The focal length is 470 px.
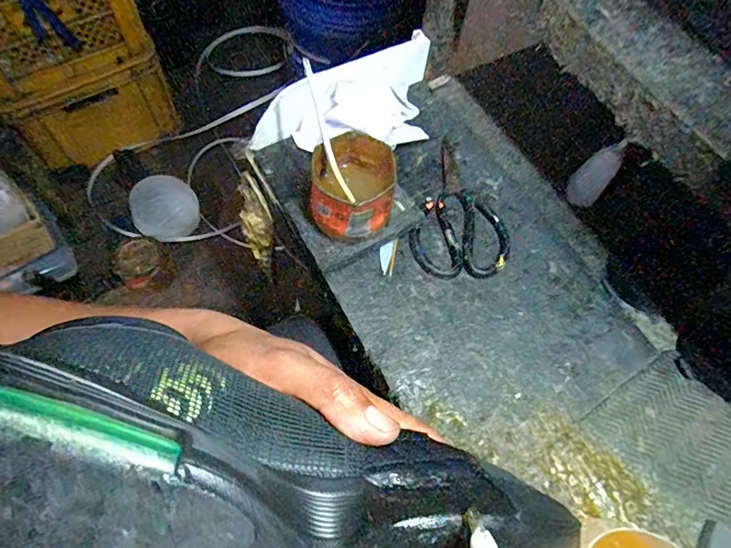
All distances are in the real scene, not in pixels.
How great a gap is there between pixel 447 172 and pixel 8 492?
480 millimetres

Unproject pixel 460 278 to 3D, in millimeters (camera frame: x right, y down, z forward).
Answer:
(100, 4, 488)

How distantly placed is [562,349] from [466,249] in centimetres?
13.8

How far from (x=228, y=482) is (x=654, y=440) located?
41.5 centimetres

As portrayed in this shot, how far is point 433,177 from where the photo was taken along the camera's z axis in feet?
1.738

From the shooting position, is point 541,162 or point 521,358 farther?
point 541,162

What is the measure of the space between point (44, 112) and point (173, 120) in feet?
0.878

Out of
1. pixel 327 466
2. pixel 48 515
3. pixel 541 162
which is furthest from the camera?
pixel 541 162

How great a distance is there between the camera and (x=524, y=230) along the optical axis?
1.694 feet

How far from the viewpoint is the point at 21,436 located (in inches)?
5.20

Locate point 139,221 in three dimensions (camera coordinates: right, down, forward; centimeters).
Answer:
(-53.1, -12.5, 110.6)

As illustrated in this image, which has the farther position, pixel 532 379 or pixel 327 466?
pixel 532 379

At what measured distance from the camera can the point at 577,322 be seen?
0.474 meters

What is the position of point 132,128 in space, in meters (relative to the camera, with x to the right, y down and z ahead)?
(-0.565, -0.352, 1.139)

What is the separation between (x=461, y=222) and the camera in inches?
20.16

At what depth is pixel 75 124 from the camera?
1068mm

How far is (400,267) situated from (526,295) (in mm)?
133

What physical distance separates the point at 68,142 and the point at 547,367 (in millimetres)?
1141

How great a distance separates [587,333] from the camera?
470 millimetres

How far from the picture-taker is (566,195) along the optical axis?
54.1 centimetres

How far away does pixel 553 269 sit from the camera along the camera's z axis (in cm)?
49.7

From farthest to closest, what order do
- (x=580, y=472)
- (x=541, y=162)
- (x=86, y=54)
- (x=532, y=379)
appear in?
(x=86, y=54), (x=541, y=162), (x=532, y=379), (x=580, y=472)

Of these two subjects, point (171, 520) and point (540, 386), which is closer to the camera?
point (171, 520)
